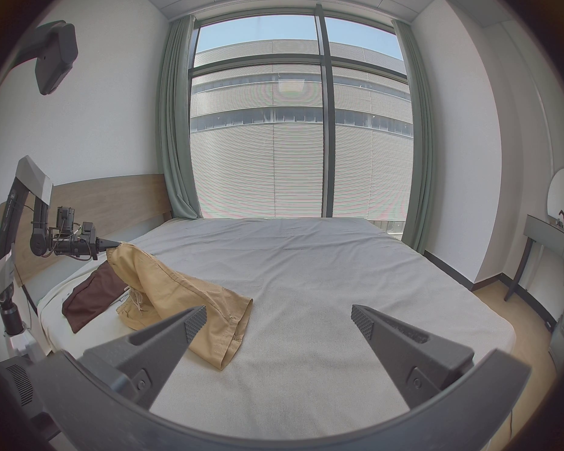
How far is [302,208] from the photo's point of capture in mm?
1594

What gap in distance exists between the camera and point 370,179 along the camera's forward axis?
1.390 metres

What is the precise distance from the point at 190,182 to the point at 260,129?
84.4cm

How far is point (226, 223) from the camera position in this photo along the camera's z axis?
4.246 feet

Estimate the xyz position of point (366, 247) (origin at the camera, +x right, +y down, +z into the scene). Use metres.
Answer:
(0.476, 0.120, 0.818)

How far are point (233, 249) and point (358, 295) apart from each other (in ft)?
2.051

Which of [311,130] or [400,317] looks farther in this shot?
[311,130]

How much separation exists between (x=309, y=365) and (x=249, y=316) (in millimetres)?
207

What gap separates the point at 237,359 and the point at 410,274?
27.50 inches

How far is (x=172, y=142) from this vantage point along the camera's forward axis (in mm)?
1188

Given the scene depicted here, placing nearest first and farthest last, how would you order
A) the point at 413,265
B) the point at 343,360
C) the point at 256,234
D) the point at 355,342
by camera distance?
1. the point at 343,360
2. the point at 355,342
3. the point at 413,265
4. the point at 256,234

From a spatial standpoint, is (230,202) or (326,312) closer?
(326,312)

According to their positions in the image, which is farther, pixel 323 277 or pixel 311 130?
pixel 311 130

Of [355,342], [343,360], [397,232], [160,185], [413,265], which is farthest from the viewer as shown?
[397,232]

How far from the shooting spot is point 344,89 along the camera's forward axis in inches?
46.05

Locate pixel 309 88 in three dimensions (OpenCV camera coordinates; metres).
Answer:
(0.282, -1.377, 1.263)

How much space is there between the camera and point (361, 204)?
4.788ft

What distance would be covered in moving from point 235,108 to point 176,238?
1309 millimetres

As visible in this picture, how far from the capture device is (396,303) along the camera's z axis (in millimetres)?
395

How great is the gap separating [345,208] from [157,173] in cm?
192.0

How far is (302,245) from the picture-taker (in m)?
0.859

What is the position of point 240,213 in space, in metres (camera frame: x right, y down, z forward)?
(-0.420, -0.120, 1.572)

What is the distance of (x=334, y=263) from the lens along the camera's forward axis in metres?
0.668
